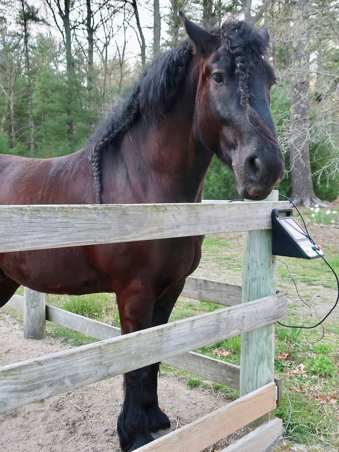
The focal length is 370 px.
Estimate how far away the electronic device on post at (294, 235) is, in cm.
209.4
